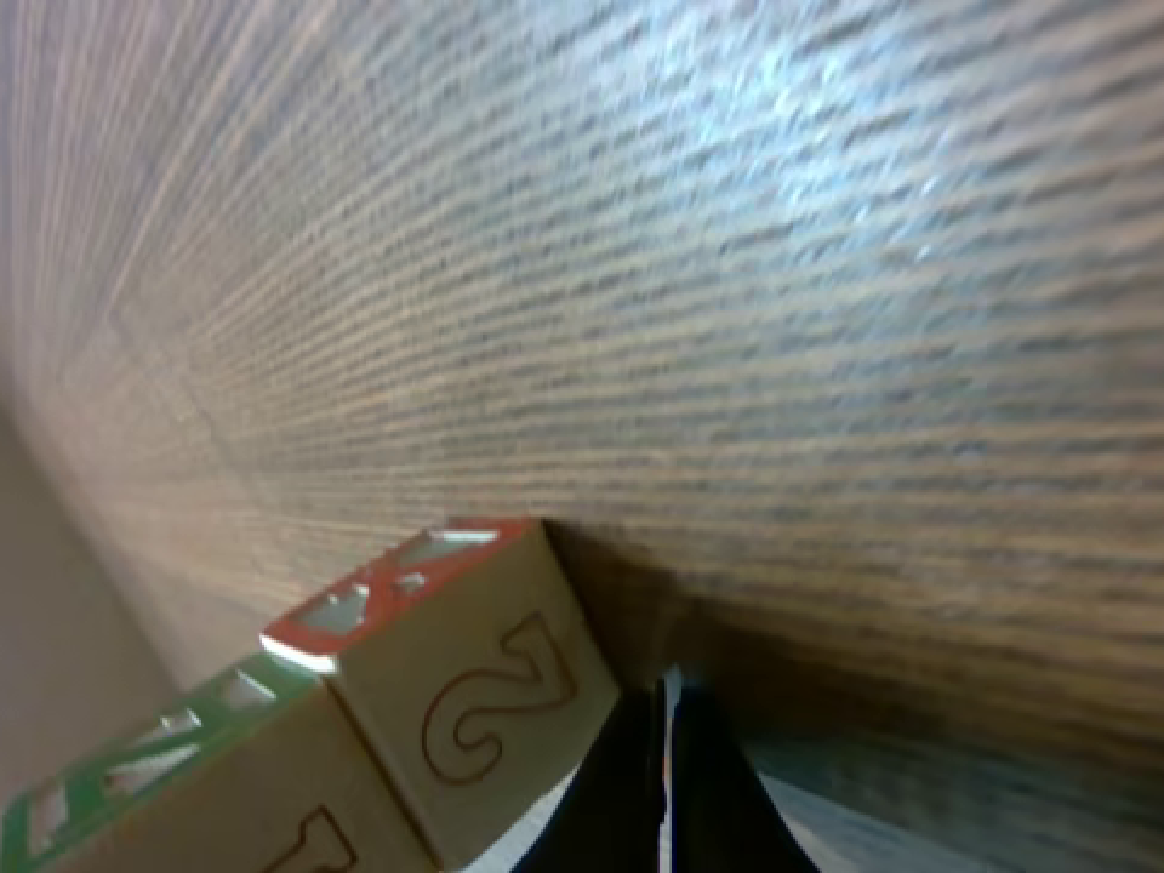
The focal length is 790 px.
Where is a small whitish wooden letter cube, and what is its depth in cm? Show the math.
Location: (447, 641)
Opposite edges: (371, 743), (567, 585)
Size in the image = sqrt((567 - 371)^2 + (743 - 585)^2) = 252 px
Real size ≈ 2.9 cm
Depth = focal length * real size / size in the image = 790 * 2.9 / 252 = 9.1 cm
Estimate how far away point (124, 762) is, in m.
0.081
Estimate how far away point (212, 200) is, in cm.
13.1
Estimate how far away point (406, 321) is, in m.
0.104
